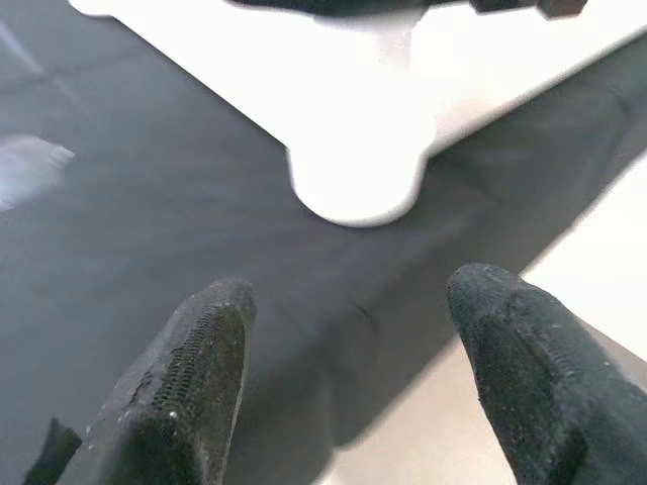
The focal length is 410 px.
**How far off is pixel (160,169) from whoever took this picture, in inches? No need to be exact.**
9 inches

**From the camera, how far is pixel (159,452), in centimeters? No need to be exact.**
6 centimeters

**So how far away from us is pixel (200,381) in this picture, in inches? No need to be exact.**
3 inches

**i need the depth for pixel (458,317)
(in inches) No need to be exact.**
4 inches

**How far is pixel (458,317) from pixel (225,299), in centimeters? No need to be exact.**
5 centimeters

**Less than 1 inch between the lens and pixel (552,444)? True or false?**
false

